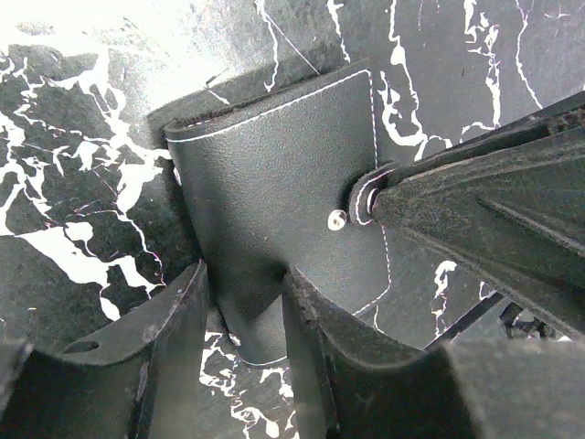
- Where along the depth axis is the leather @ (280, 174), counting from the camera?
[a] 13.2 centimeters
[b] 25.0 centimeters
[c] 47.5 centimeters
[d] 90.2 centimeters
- a
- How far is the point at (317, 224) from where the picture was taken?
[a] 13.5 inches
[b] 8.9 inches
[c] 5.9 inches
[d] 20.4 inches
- c
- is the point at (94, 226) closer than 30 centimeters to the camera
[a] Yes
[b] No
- a
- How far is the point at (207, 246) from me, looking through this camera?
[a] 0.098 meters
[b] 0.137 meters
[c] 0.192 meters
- b
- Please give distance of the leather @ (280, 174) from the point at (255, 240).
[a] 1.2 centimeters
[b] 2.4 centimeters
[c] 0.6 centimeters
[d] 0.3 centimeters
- b
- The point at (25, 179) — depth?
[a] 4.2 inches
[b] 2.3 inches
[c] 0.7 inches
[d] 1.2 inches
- a
